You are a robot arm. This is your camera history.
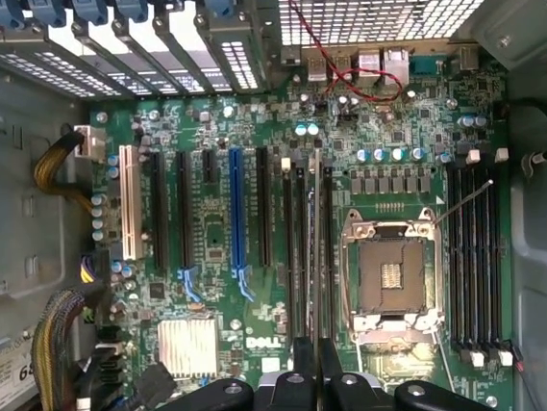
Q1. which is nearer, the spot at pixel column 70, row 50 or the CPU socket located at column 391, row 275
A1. The spot at pixel column 70, row 50.

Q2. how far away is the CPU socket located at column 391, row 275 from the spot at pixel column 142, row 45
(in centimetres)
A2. 22.9 cm.

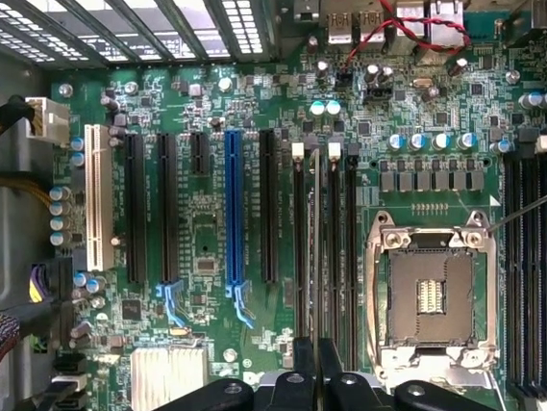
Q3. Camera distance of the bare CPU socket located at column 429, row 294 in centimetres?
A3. 22.2 cm.

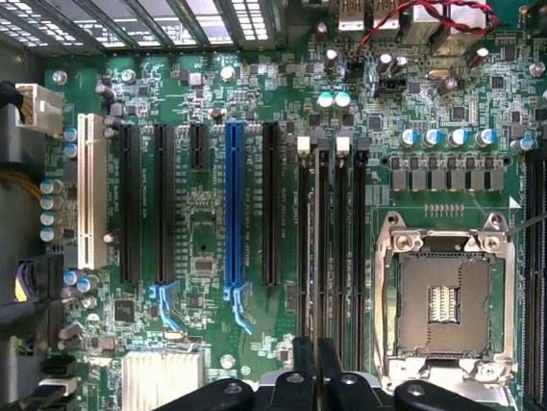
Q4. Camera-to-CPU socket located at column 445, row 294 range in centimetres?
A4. 20.6 cm.

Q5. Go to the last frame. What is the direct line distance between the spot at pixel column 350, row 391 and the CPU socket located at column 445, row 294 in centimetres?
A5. 13.6 cm.

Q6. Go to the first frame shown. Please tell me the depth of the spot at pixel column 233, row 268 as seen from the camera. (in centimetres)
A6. 28.8 cm.

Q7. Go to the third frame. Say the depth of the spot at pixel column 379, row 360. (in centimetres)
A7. 20.8 cm.

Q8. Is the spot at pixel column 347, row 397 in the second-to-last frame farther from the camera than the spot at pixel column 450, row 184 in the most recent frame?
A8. No.

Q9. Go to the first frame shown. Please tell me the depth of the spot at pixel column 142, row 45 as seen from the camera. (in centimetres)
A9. 20.3 cm.

